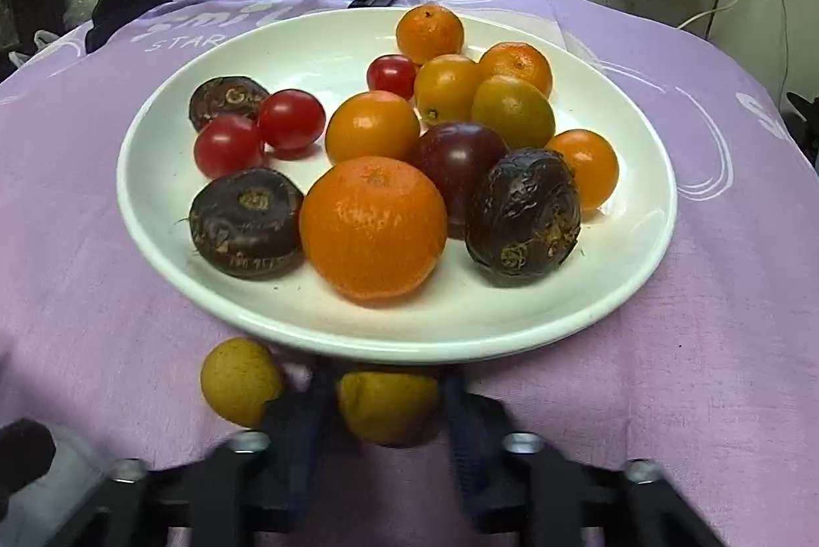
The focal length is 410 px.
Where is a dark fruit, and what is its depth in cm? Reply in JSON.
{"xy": [522, 222], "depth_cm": 11.5}
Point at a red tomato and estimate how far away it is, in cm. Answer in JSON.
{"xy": [290, 117], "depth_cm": 16.4}
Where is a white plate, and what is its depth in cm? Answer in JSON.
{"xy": [459, 318], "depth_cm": 12.8}
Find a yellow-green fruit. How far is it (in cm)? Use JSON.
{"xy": [239, 372], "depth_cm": 10.5}
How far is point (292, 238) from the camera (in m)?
0.130
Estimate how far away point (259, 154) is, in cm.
15.8
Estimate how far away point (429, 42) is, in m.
0.222
